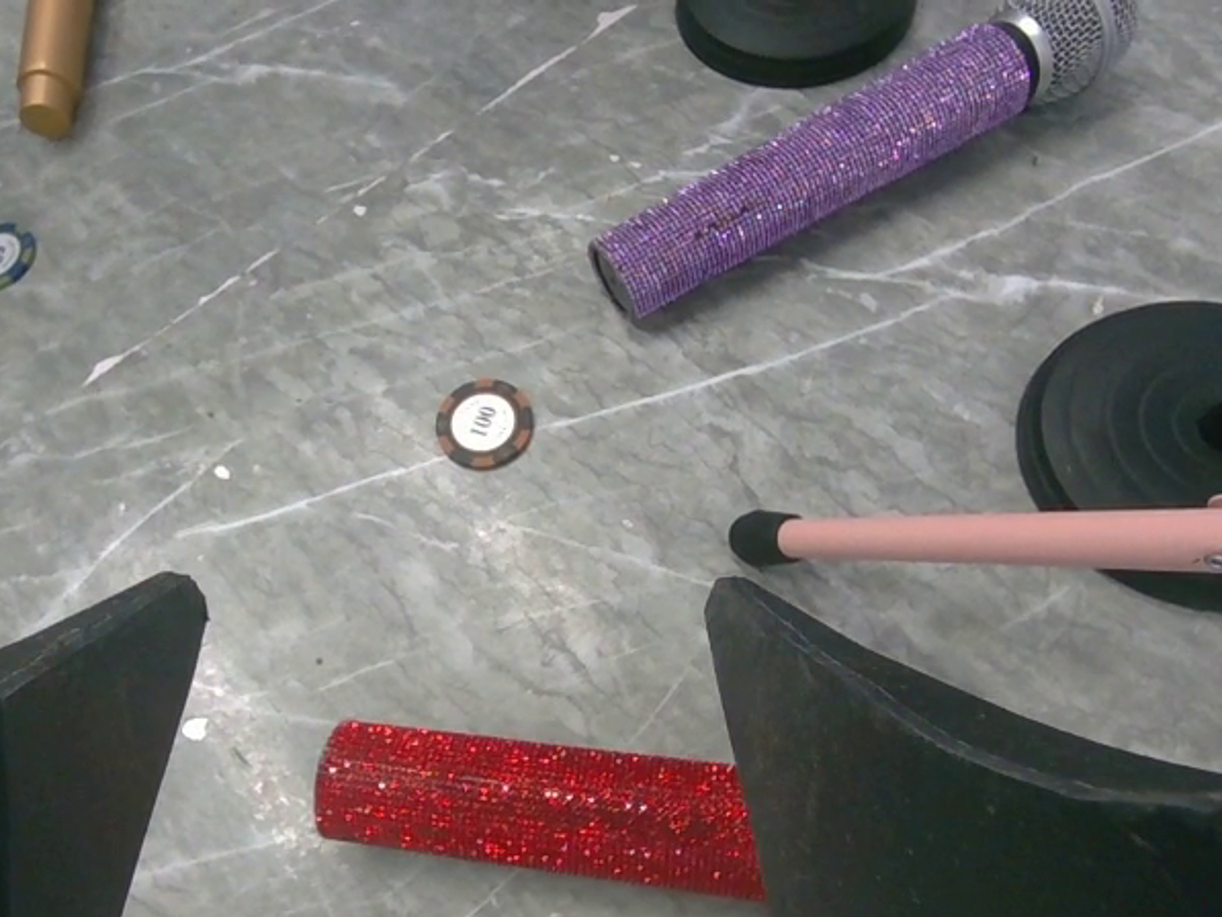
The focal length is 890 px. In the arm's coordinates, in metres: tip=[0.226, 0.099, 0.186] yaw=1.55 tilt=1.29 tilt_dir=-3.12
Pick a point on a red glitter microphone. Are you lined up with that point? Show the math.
Red glitter microphone: pixel (539, 807)
Going straight down, the gripper lands at: (545, 735)
Error right in the image ≈ -0.002 m
Error up in the image ≈ -0.023 m
Image right, in the arm's axes = (cos(yaw), sin(yaw)) = (cos(1.55), sin(1.55)) = (0.021, 1.000)
Image up, in the arm's axes = (-sin(yaw), cos(yaw)) = (-1.000, 0.021)
Move = error right · image right + error up · image up = -0.002 · (0.021, 1.000) + (-0.023) · (-1.000, 0.021) = (0.023, -0.002) m
Target = tip + move = (0.226, 0.099) + (0.023, -0.002) = (0.249, 0.097) m
Distance to move = √(0.023² + (-0.002)²) = 0.023 m
Lined up (within 0.02 m)? 0.023 ≥ 0.02, so no
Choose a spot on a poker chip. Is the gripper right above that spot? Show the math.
Poker chip: pixel (486, 420)
Going straight down, the gripper lands at: (545, 735)
Error right in the image ≈ -0.023 m
Error up in the image ≈ 0.130 m
Image right, in the arm's axes = (cos(yaw), sin(yaw)) = (cos(1.55), sin(1.55)) = (0.021, 1.000)
Image up, in the arm's axes = (-sin(yaw), cos(yaw)) = (-1.000, 0.021)
Move = error right · image right + error up · image up = -0.023 · (0.021, 1.000) + 0.130 · (-1.000, 0.021) = (-0.130, -0.020) m
Target = tip + move = (0.226, 0.099) + (-0.130, -0.020) = (0.096, 0.079) m
Distance to move = √((-0.130)² + (-0.020)²) = 0.132 m
Lined up (within 0.02 m)? 0.132 ≥ 0.02, so no
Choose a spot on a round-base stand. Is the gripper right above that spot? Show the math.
Round-base stand: pixel (1171, 408)
Going straight down, the gripper lands at: (545, 735)
Error right in the image ≈ 0.221 m
Error up in the image ≈ 0.106 m
Image right, in the arm's axes = (cos(yaw), sin(yaw)) = (cos(1.55), sin(1.55)) = (0.021, 1.000)
Image up, in the arm's axes = (-sin(yaw), cos(yaw)) = (-1.000, 0.021)
Move = error right · image right + error up · image up = 0.221 · (0.021, 1.000) + 0.106 · (-1.000, 0.021) = (-0.101, 0.223) m
Target = tip + move = (0.226, 0.099) + (-0.101, 0.223) = (0.125, 0.322) m
Distance to move = √((-0.101)² + 0.223²) = 0.245 m
Lined up (within 0.02 m)? 0.245 ≥ 0.02, so no
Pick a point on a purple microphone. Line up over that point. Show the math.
Purple microphone: pixel (1022, 60)
Going straight down, the gripper lands at: (545, 735)
Error right in the image ≈ 0.197 m
Error up in the image ≈ 0.249 m
Image right, in the arm's axes = (cos(yaw), sin(yaw)) = (cos(1.55), sin(1.55)) = (0.021, 1.000)
Image up, in the arm's axes = (-sin(yaw), cos(yaw)) = (-1.000, 0.021)
Move = error right · image right + error up · image up = 0.197 · (0.021, 1.000) + 0.249 · (-1.000, 0.021) = (-0.245, 0.202) m
Target = tip + move = (0.226, 0.099) + (-0.245, 0.202) = (-0.019, 0.301) m
Distance to move = √((-0.245)² + 0.202²) = 0.318 m
Already lined up (within 0.02 m)? 0.318 ≥ 0.02, so no
